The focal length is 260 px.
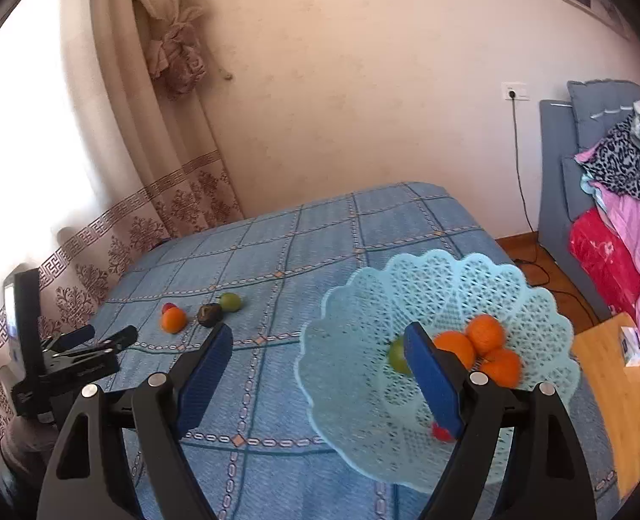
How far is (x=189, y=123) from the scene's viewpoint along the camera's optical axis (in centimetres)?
99.5

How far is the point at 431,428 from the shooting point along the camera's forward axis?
0.494 feet

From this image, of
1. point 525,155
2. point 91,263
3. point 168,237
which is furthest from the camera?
point 525,155

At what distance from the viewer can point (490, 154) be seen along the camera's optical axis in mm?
1028

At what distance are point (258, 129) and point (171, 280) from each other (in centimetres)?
90.5

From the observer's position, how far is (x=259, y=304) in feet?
1.151

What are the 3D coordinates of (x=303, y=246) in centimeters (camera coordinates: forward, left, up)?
(44.5, 2.8, 2.3)

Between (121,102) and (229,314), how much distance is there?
810 mm

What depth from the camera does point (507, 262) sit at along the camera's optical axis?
0.884 feet

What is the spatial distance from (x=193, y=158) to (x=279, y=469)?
1260 mm

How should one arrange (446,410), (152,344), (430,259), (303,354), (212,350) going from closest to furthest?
(446,410) < (212,350) < (303,354) < (430,259) < (152,344)

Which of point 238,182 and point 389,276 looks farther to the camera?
point 238,182

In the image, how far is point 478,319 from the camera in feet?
0.601

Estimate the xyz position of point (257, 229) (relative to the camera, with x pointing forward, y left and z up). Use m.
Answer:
(0.576, 0.140, 0.068)

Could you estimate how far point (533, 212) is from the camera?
1.146 m

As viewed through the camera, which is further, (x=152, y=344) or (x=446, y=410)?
(x=152, y=344)

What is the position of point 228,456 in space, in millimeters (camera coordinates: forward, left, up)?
(174, 81, -177)

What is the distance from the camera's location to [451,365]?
7.9 centimetres

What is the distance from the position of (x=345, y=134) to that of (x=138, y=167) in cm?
86.3

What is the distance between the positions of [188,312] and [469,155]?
130.3 cm

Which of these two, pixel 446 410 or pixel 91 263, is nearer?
pixel 446 410

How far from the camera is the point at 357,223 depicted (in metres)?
0.457

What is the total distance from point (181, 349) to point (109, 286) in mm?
482
